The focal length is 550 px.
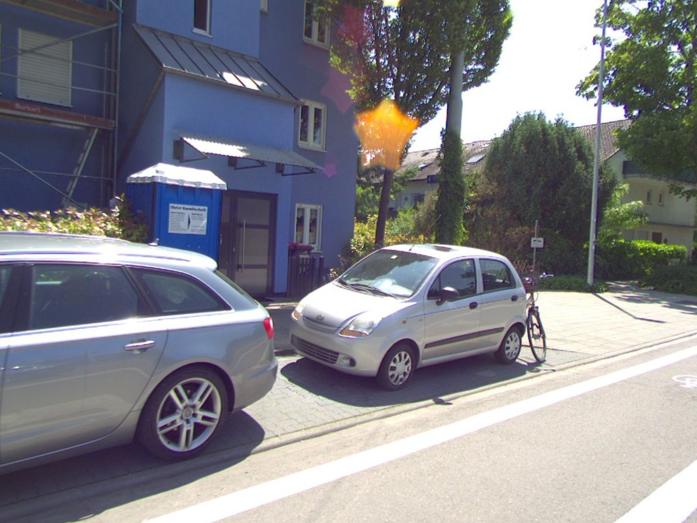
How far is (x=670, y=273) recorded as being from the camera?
21440 millimetres

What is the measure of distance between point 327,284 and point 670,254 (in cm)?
2874

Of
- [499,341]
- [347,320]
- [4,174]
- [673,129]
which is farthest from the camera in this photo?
[673,129]

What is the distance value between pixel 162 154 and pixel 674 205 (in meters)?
40.3

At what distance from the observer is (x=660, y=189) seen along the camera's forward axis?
38860 mm

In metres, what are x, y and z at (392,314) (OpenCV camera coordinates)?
(0.45, 0.54, 5.90)

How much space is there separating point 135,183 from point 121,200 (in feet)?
1.08

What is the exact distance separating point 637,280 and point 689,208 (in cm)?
2162

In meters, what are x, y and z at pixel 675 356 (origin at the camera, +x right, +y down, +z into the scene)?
(4.97, 1.39, 8.78)

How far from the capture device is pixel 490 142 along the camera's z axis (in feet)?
79.2

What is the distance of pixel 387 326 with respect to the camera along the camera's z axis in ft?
19.2

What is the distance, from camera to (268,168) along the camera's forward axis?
10.9m

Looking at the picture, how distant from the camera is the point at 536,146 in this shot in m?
21.5

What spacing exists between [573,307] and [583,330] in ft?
13.2

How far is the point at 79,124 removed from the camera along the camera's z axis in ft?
34.0

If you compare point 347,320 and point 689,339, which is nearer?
point 347,320

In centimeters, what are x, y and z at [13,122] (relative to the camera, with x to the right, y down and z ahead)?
(-632, -253, 986)

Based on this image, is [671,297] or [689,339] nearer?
[689,339]

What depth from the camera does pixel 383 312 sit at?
588cm

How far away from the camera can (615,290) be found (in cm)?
1915

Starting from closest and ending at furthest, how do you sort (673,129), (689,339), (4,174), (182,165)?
(182,165) → (4,174) → (689,339) → (673,129)

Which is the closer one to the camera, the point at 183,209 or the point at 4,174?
the point at 183,209

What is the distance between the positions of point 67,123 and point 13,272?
8.31m
